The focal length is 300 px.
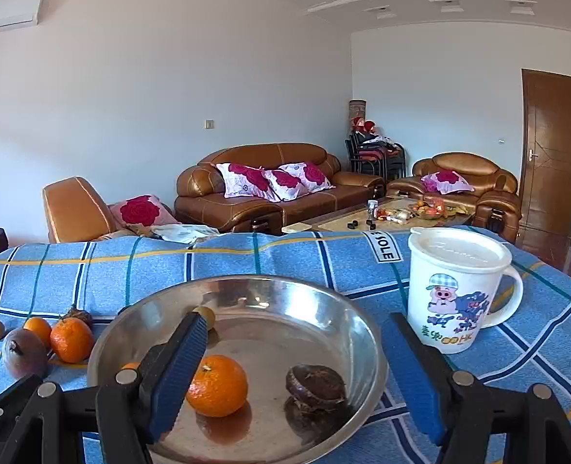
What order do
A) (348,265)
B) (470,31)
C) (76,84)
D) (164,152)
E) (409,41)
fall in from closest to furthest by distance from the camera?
1. (348,265)
2. (76,84)
3. (164,152)
4. (470,31)
5. (409,41)

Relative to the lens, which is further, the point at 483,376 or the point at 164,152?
the point at 164,152

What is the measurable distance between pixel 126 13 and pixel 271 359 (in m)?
2.982

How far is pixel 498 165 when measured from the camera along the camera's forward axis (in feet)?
10.103

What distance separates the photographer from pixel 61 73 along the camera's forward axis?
1.639m

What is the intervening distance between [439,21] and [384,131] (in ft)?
6.490

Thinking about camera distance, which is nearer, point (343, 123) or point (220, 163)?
point (220, 163)

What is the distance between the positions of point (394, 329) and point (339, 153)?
4352mm

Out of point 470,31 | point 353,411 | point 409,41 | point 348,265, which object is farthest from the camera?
point 409,41

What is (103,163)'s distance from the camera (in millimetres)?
2110

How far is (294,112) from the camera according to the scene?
350.8cm

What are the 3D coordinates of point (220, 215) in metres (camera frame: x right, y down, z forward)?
(-0.468, -0.120, 2.130)

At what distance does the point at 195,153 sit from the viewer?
8.925 ft

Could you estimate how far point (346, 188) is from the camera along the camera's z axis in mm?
3170

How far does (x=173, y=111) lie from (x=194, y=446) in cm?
280.3

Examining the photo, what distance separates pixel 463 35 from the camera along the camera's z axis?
113.99 inches

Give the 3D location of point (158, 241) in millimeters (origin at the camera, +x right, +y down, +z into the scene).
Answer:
(-161, 12, 354)

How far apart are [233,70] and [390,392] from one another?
10.658 feet

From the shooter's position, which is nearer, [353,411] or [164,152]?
[353,411]

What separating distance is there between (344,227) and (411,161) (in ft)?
9.356

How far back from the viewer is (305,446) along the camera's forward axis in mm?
160

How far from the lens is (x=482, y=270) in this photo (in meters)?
0.191

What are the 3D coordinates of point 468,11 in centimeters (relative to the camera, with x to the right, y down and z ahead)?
(233.3, -287.6, 250.3)
